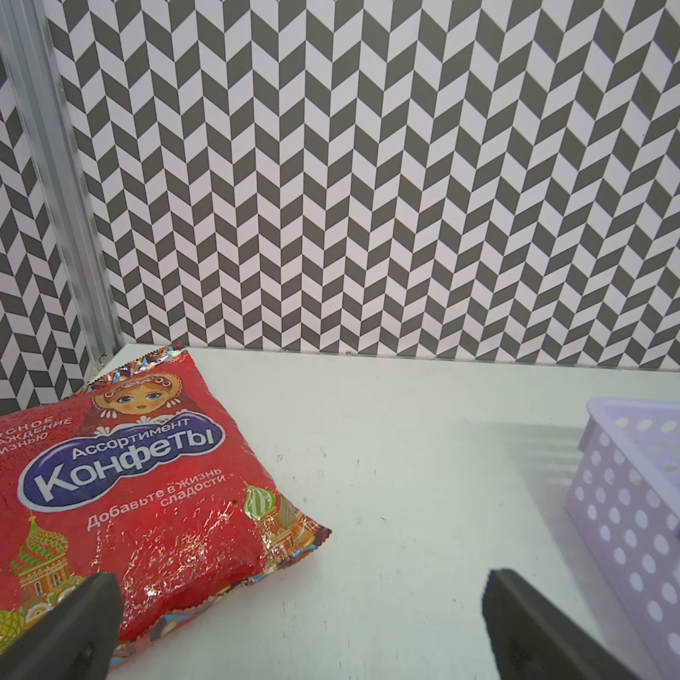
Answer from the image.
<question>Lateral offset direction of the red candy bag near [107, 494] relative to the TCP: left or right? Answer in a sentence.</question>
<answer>The red candy bag near [107, 494] lies to the gripper's left.</answer>
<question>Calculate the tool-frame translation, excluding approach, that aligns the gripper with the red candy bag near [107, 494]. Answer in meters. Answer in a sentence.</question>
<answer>Move the gripper 0.109 meters to the left and 0.084 meters down.</answer>
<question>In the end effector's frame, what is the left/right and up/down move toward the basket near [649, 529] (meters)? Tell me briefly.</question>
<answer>Shift 0.187 meters to the right and 0.070 meters down.</answer>
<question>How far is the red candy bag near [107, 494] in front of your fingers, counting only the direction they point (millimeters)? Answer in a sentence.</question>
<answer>The remaining forward travel before the fingers are even with the red candy bag near [107, 494] is 113 millimeters.</answer>
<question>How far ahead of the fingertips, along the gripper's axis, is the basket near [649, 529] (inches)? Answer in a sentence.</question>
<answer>The remaining forward travel before the fingers are even with the basket near [649, 529] is 3.0 inches.</answer>
